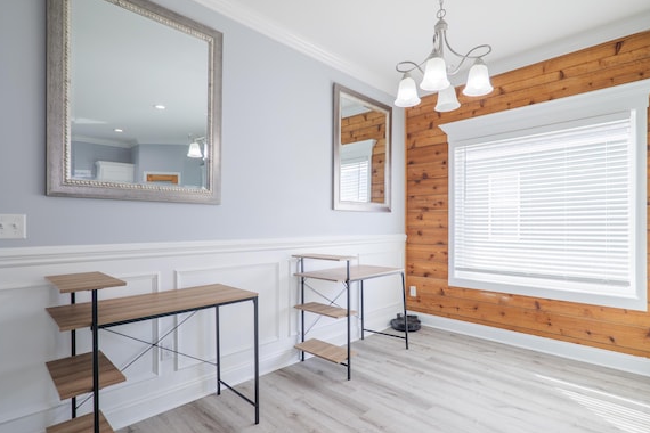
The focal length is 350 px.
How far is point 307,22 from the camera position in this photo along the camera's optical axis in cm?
272

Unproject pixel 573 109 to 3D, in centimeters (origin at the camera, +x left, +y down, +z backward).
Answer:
(-211, -91, -293)

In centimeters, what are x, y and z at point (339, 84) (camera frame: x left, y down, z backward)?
(-14, -124, -328)

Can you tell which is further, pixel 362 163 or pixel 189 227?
pixel 362 163

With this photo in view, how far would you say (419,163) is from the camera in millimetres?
3981

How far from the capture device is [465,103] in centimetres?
358

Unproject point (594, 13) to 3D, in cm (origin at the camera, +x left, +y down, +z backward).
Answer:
(-201, -151, -257)

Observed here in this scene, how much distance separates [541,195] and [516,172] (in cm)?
31

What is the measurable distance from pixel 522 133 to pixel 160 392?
3.54 m

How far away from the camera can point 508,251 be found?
10.9 ft

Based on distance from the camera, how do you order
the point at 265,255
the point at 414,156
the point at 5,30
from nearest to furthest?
1. the point at 5,30
2. the point at 265,255
3. the point at 414,156

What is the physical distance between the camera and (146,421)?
6.61ft

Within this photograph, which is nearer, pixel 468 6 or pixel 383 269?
pixel 468 6

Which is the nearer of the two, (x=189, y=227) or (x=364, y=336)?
(x=189, y=227)

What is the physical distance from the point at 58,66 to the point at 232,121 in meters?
0.97

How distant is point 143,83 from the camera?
2.09m

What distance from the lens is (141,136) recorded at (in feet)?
6.84

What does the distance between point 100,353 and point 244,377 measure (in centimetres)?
104

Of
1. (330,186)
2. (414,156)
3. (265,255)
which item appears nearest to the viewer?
(265,255)

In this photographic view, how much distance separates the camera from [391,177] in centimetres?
386

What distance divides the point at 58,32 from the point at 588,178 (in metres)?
3.72

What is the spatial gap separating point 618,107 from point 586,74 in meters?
0.39

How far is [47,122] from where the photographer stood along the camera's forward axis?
175 centimetres
